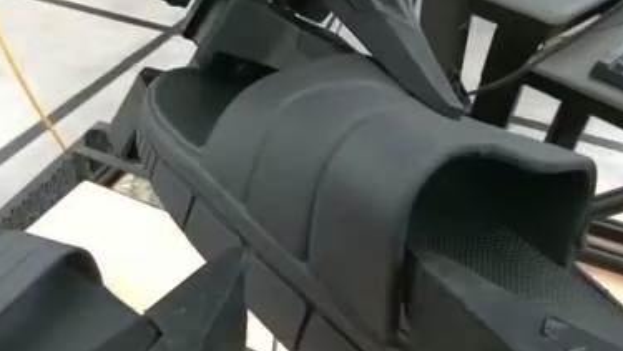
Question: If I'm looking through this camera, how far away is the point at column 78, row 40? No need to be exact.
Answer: About 2725 millimetres from the camera.

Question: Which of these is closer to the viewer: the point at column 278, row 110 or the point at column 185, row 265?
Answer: Closer: the point at column 278, row 110

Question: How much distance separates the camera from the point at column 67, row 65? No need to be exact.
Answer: It's roughly 2529 millimetres from the lens.

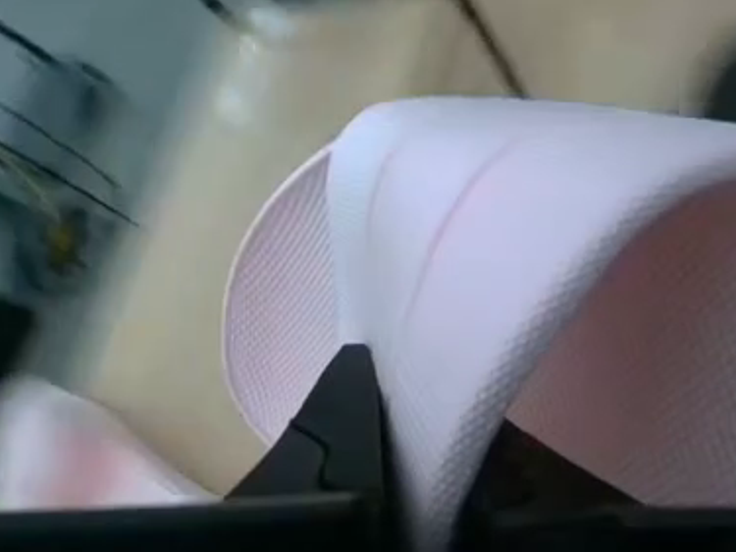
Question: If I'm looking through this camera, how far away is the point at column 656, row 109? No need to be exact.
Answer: About 429 millimetres from the camera.

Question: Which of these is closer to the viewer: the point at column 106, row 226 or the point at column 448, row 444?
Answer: Closer: the point at column 448, row 444

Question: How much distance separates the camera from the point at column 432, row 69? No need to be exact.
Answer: It's roughly 358 millimetres from the lens.

